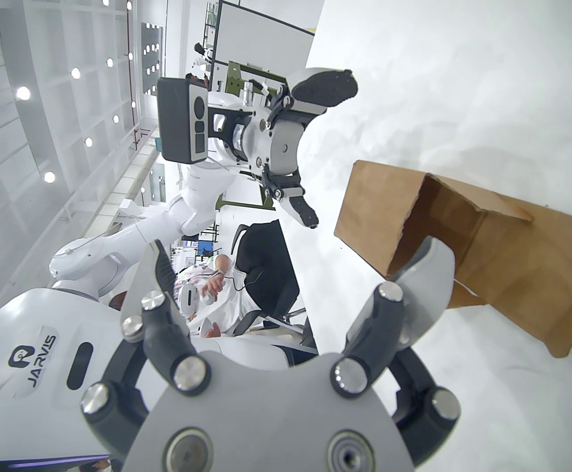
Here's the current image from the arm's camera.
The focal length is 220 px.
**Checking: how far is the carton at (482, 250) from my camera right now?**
About 6.1 in

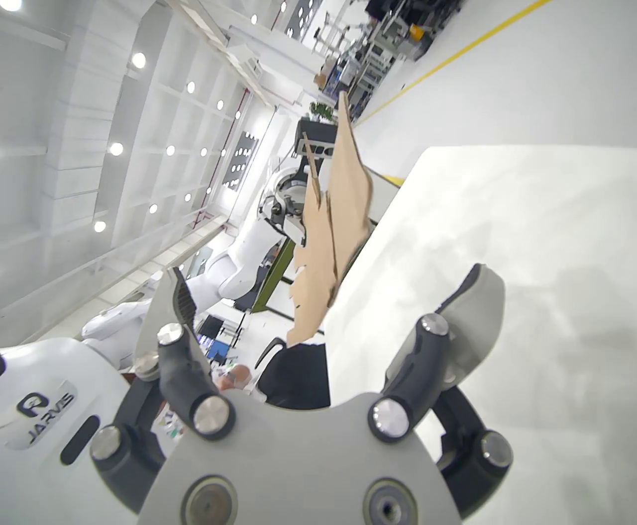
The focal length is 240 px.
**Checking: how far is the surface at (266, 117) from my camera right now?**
About 231.8 in

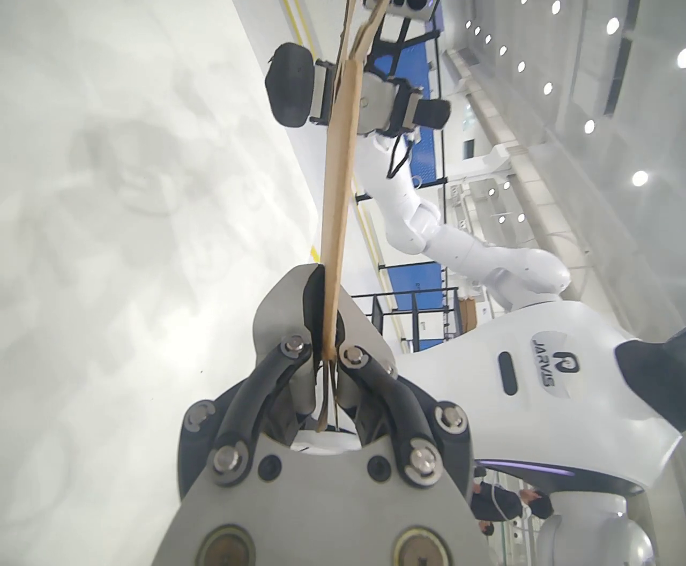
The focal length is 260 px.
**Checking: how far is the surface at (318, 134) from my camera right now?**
About 100.6 in

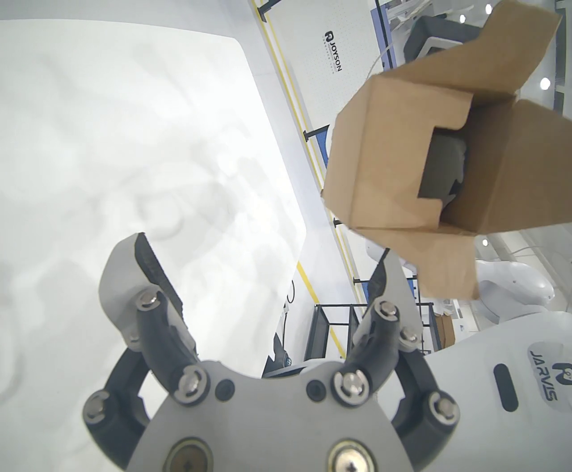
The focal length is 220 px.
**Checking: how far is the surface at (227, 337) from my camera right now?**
About 14.1 in

